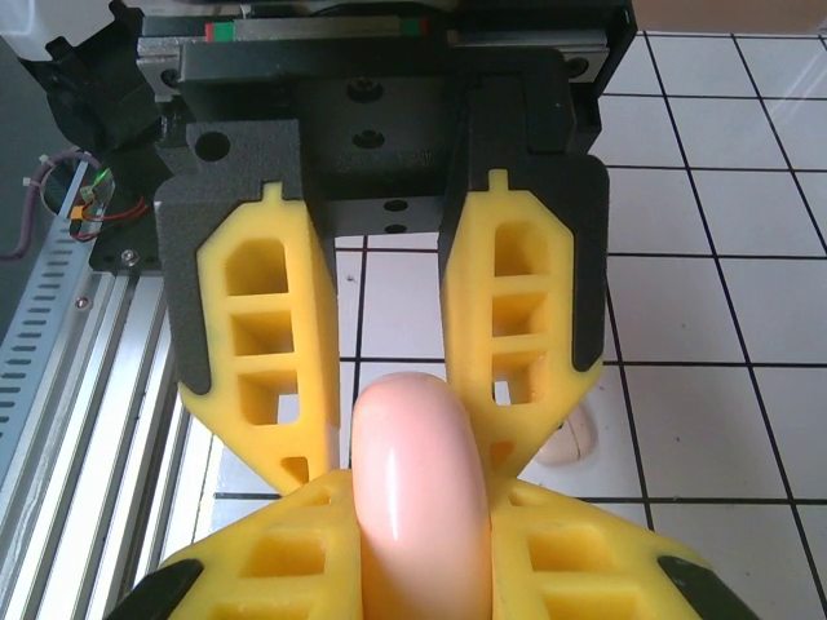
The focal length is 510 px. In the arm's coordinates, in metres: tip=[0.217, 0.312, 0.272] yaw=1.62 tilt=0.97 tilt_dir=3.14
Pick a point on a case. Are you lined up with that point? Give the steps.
Case: at (418, 490)
Where the gripper would land, going straight down: (424, 503)
Offset right in the image ≈ -0.002 m
Offset up in the image ≈ -0.002 m
Image right, in the arm's axes = (cos(yaw), sin(yaw)) = (cos(1.62), sin(1.62)) = (-0.049, 0.999)
Image up, in the arm's axes = (-sin(yaw), cos(yaw)) = (-0.999, -0.049)
Move = offset right × image right + offset up × image up = -0.002 × (-0.049, 0.999) + (-0.002) × (-0.999, -0.049) = (0.002, -0.002) m
Goal = tip + move = (0.217, 0.312) + (0.002, -0.002) = (0.219, 0.310) m
Length of the move = √(0.002² + (-0.002)²) = 0.003 m
Lined up (within 0.02 m)? 0.003 < 0.02, so yes
